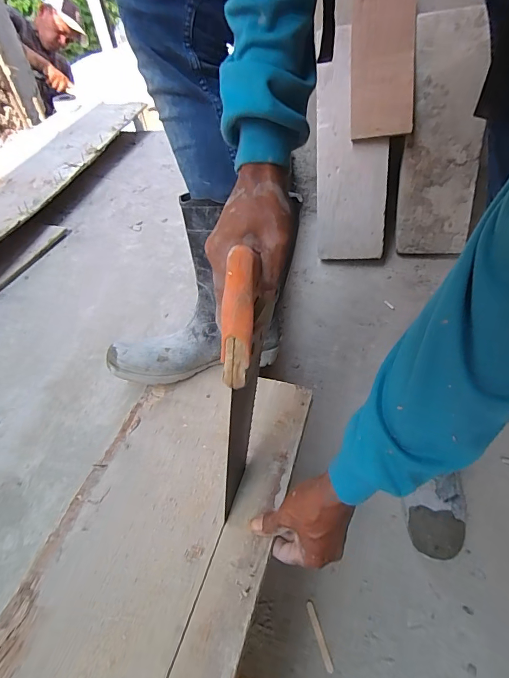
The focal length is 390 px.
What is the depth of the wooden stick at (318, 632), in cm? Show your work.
Endpoints: (308, 600), (331, 673)
Actual span: about 12.1 cm
Span in the image = sqrt((331 - 308)^2 + (673 - 600)^2) = 77 px
Distance from the camera = focal length * actual span / span in the image = 390 * 12.1 / 77 = 61.3 cm
